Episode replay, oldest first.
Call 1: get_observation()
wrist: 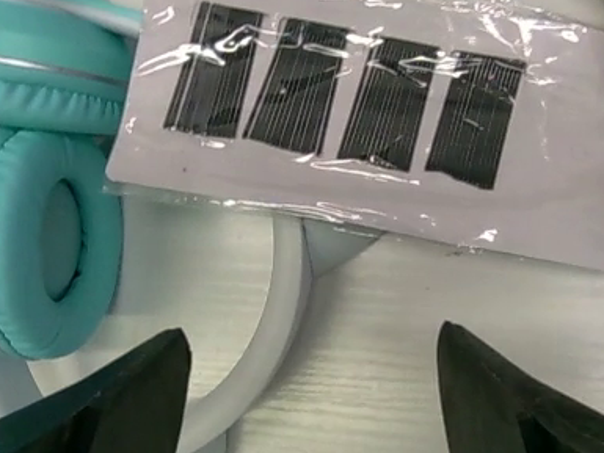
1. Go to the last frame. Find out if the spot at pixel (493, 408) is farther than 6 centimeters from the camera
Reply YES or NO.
YES
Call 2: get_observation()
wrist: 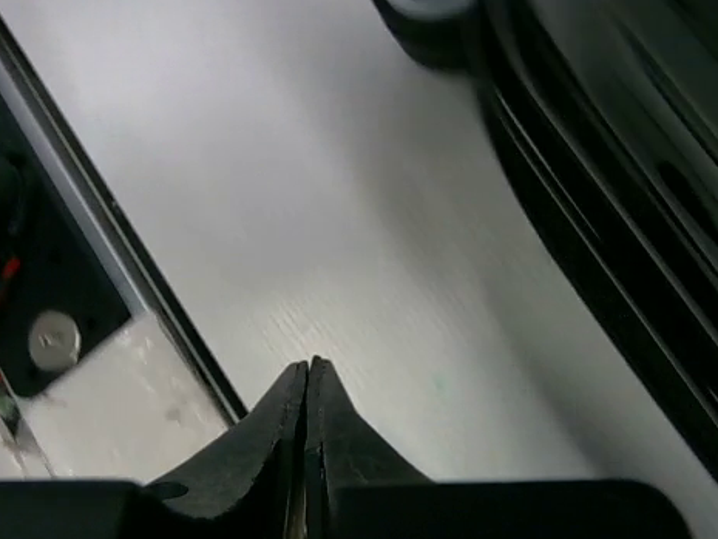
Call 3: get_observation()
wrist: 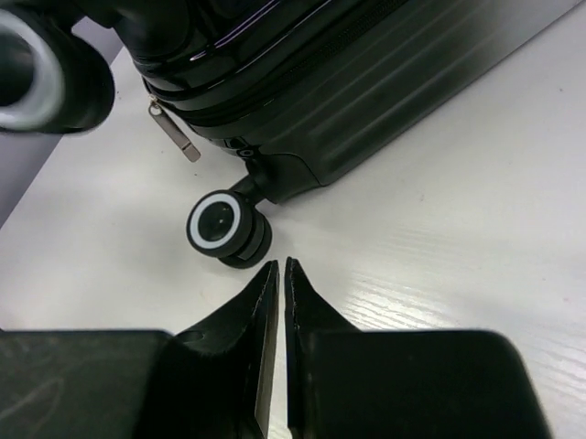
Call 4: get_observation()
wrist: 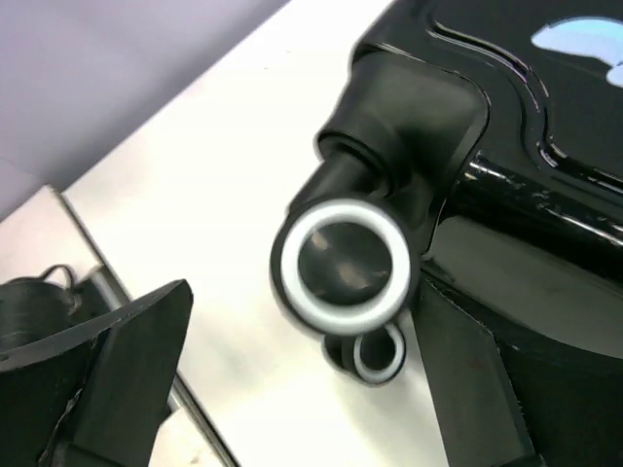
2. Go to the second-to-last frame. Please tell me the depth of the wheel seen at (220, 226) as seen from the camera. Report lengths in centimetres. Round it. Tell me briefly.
Its depth is about 28 centimeters.
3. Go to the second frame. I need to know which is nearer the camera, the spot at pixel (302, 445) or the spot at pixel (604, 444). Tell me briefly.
The spot at pixel (302, 445) is closer to the camera.
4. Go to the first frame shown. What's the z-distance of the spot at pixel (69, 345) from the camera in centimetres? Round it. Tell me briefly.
The depth is 24 centimeters.
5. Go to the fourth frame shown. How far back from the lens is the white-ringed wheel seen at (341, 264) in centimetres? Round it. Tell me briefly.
13 centimeters from the camera.
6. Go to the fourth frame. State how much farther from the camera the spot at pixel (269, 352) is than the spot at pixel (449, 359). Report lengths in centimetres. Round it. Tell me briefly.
Estimated 26 centimeters.
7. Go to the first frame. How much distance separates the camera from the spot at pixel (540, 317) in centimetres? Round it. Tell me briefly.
Somewhere near 21 centimeters.
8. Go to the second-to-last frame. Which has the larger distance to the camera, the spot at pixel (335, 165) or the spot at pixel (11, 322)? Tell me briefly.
The spot at pixel (11, 322), it's more distant.
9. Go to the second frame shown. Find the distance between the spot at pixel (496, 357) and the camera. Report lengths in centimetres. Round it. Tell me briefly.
Roughly 24 centimeters from the viewpoint.
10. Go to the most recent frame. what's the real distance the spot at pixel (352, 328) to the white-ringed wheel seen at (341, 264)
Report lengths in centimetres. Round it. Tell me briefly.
Roughly 2 centimeters.
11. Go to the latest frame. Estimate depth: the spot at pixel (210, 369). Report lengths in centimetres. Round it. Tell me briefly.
The spot at pixel (210, 369) sits about 38 centimeters away.
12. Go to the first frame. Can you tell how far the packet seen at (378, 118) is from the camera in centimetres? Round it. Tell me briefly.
The depth is 21 centimeters.
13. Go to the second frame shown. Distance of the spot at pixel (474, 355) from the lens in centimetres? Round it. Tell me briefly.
It's roughly 24 centimeters from the lens.
